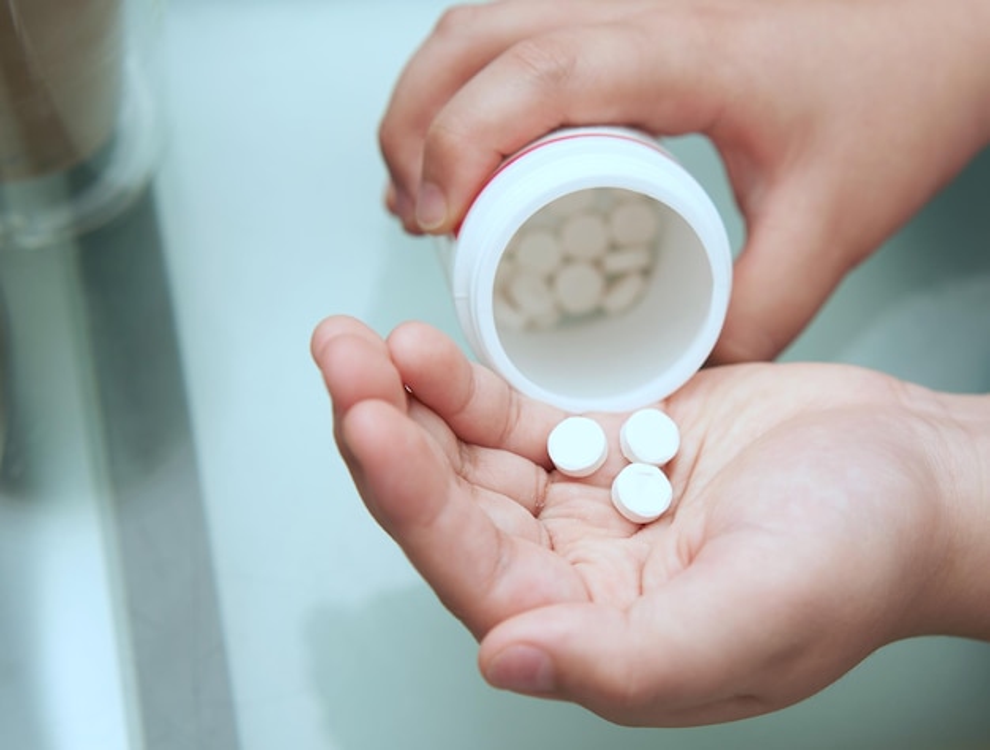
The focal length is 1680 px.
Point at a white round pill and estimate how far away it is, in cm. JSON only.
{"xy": [578, 446], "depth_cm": 23.4}
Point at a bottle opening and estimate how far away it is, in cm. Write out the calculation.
Location: (603, 296)
Edge pixels: (498, 334), (707, 257)
Size in pixels = √((707 − 498)² + (334 − 257)²) = 223 px
True size ≈ 3.6 cm
Distance from the camera = focal length × true size / size in pixels = 1680 × 3.6 / 223 = 27.1 cm
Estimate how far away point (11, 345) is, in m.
0.296
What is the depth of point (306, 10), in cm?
33.5
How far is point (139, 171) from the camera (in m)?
0.317
